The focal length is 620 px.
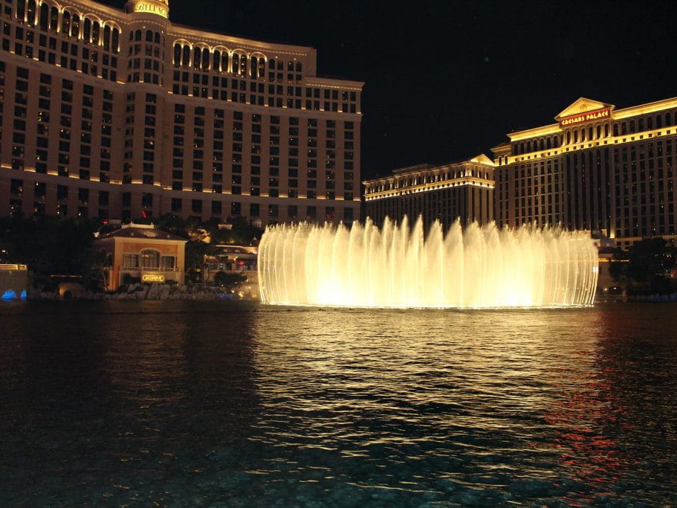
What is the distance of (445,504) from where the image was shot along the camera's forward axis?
5876mm

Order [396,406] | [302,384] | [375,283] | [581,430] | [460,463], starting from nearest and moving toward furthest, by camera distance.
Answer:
[460,463] → [581,430] → [396,406] → [302,384] → [375,283]

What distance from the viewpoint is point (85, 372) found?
13.9m

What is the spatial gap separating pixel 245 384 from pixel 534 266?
4750cm

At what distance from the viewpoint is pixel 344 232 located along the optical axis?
2130 inches

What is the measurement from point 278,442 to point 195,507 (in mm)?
2312

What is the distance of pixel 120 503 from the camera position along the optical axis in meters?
5.86

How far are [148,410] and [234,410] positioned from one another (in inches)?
54.3

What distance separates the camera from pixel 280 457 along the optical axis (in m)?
7.32

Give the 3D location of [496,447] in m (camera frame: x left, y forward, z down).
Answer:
(-2.02, 7.88, 2.47)

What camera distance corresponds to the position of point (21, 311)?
42413 mm

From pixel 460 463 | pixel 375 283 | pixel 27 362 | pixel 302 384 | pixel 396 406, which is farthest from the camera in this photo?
pixel 375 283

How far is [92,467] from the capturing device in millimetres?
6915

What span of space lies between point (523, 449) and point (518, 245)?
156 feet

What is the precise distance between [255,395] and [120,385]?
2.94m

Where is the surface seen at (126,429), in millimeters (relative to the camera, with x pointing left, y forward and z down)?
(2964, 8601, 2456)

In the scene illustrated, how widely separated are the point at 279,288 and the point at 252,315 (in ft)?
95.0

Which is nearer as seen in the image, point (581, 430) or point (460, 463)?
point (460, 463)

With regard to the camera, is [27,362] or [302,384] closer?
[302,384]

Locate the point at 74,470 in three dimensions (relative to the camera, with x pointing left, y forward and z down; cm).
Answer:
(292, 680, 239)

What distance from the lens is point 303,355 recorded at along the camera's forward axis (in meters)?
17.0

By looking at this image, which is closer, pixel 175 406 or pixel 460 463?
pixel 460 463

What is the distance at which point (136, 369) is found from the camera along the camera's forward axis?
565 inches
